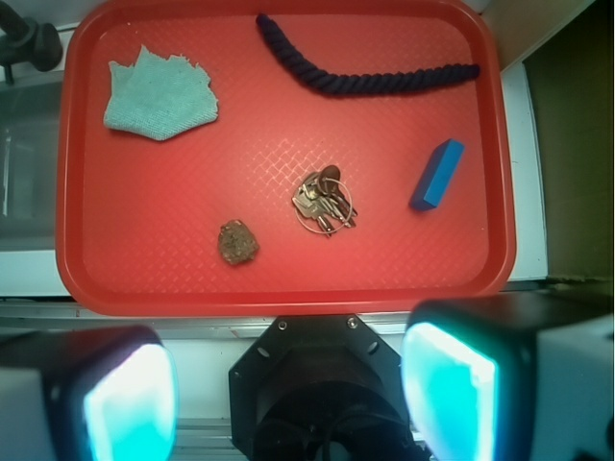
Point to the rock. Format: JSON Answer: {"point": [237, 242]}
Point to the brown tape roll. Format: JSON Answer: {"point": null}
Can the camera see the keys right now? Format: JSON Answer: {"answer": true}
